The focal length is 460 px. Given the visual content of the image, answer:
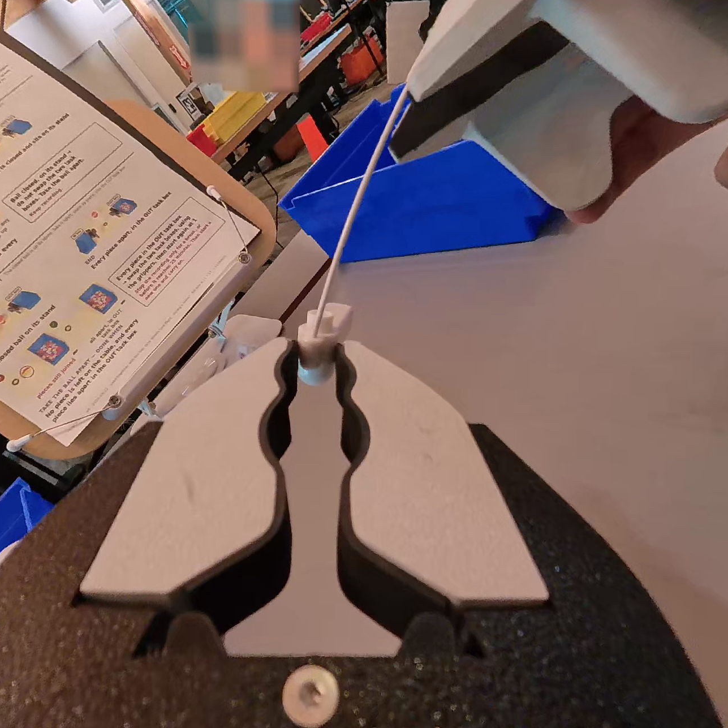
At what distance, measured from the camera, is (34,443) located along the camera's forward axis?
36.1 cm

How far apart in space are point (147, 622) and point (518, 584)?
5.1 centimetres

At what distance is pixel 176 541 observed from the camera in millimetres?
66

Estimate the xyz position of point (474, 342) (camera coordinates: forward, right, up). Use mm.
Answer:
(351, 79, 15)

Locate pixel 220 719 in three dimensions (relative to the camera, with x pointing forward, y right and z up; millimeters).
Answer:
(44, -15, -37)

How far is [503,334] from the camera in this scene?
0.341 metres

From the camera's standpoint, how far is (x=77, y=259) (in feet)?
1.348

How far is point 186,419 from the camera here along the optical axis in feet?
0.296

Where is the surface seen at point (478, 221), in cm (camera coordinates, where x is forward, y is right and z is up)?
(40.7, 9.3, 11.9)

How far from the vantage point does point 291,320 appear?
552 mm

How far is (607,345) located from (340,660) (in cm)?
28.1

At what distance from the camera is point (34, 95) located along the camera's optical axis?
441 millimetres

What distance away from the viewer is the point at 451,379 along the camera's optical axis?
0.337 meters

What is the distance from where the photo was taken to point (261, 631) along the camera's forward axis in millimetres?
271
